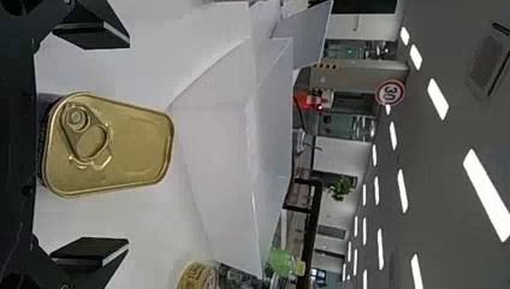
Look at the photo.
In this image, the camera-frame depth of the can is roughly 6 inches.
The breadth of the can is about 2 inches.
